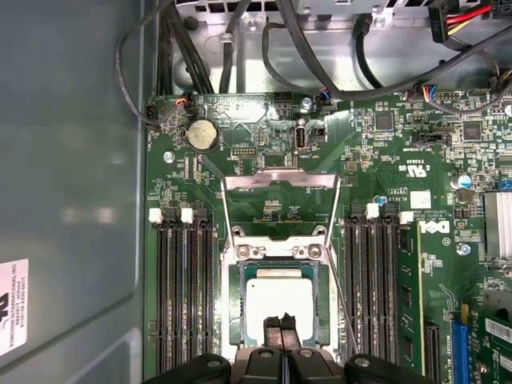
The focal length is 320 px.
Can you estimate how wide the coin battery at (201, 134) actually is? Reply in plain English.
roughly 2.2 centimetres
